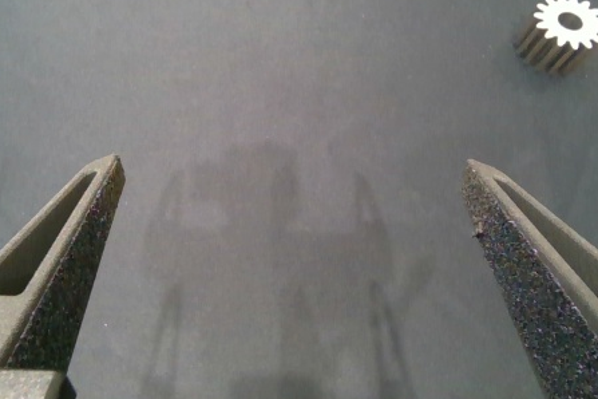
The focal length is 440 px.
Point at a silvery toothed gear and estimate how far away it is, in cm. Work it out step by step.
Position in the image: (563, 34)
Endpoints: (539, 68), (583, 2)
Size in pixels = sqrt((583 - 539)^2 + (68 - 2)^2) = 79 px
Physical size: about 4.7 cm
Distance from the camera = focal length * physical size / size in pixels = 440 * 4.7 / 79 = 26.2 cm
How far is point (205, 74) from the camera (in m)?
0.282
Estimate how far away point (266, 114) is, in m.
0.270
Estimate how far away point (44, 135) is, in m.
0.265
